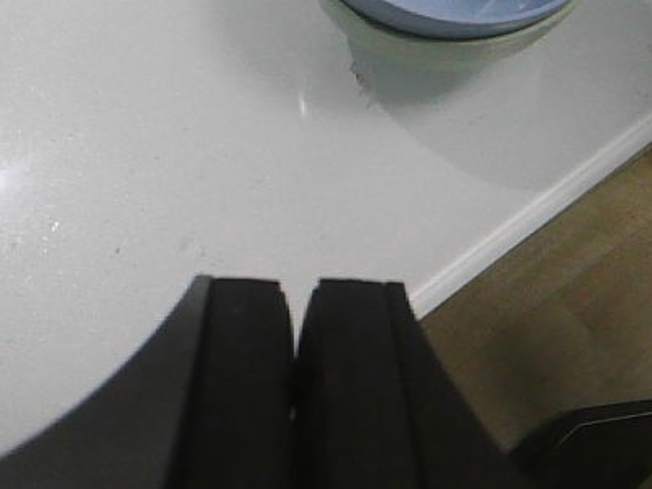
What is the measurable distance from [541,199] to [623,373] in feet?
2.778

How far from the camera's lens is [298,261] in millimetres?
332

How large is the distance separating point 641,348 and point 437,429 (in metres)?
1.123

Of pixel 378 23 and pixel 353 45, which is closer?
pixel 378 23

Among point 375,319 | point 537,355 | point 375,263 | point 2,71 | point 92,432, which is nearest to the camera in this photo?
point 92,432

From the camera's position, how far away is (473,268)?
336mm

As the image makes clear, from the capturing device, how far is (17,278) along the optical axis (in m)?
0.329

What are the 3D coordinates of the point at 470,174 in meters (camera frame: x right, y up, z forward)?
(0.062, 0.030, 0.346)

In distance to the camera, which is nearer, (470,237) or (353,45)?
(470,237)

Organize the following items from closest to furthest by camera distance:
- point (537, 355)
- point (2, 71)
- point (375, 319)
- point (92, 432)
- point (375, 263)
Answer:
1. point (92, 432)
2. point (375, 319)
3. point (375, 263)
4. point (2, 71)
5. point (537, 355)

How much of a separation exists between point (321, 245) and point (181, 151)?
0.245ft

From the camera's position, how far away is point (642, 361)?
111.8 cm

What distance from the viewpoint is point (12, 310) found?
1.064 feet

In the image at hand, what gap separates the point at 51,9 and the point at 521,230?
239 millimetres

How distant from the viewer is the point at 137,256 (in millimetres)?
332

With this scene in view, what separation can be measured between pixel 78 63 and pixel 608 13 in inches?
9.80

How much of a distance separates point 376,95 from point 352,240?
0.230 feet

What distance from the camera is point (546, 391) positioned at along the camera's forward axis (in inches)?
43.38

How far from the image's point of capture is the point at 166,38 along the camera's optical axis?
0.368m

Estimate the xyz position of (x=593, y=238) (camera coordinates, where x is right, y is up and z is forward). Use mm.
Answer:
(382, 10, 1174)

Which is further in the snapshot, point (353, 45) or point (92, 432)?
point (353, 45)

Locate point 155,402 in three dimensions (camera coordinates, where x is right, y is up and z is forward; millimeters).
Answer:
(-17, -16, 84)

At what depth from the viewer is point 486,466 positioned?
0.080m
